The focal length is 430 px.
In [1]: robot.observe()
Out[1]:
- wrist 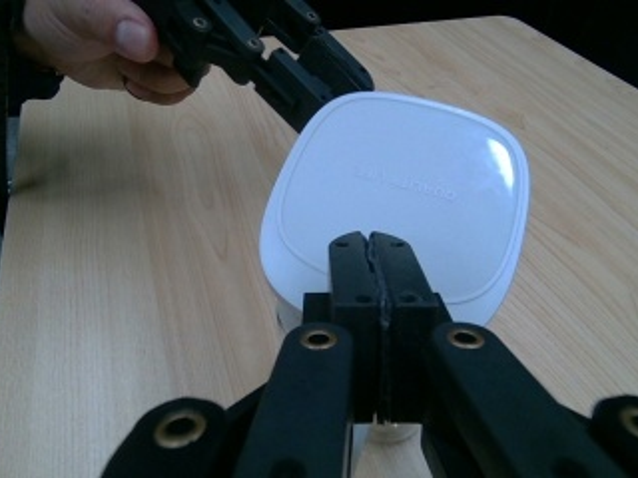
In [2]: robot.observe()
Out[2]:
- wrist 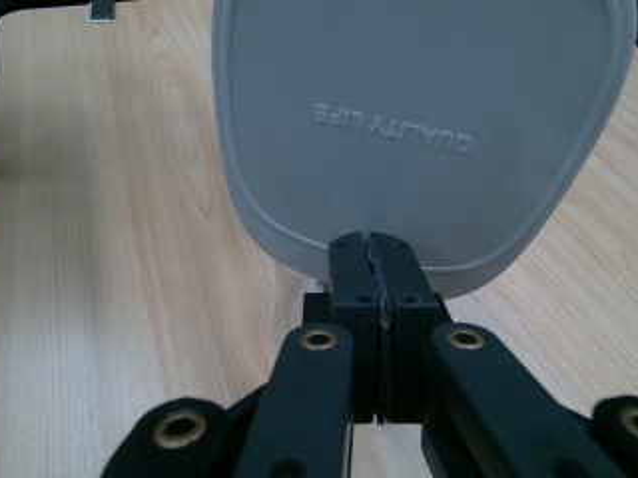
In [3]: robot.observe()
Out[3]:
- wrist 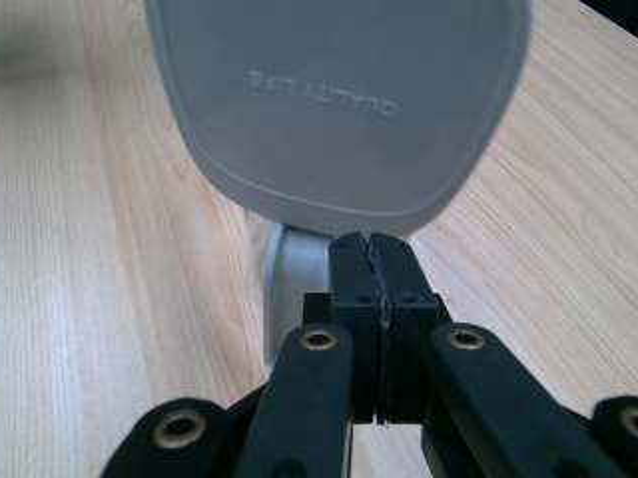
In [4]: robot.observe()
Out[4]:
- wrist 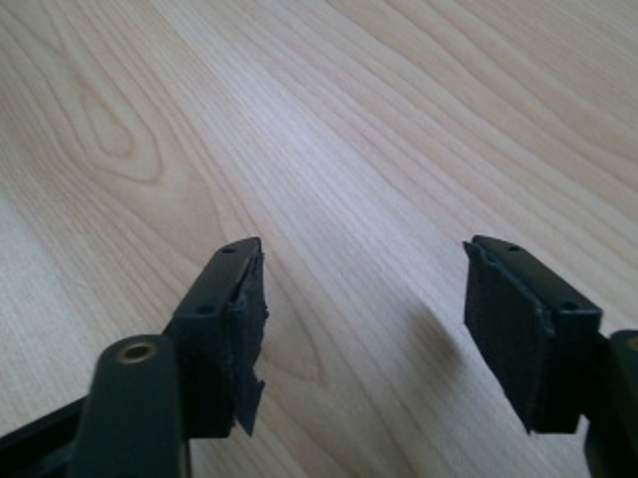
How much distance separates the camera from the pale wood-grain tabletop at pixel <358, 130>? 0.142 m.
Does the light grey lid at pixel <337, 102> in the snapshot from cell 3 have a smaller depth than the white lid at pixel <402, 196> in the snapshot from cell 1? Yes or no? Yes.
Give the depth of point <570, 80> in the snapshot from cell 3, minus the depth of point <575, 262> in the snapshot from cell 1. 0.091 m.
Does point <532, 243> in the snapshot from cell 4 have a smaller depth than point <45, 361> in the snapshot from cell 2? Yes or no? Yes.
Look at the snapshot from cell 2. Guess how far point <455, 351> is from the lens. 0.068 m.
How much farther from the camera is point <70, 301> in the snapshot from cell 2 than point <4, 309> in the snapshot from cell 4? 0.108 m.
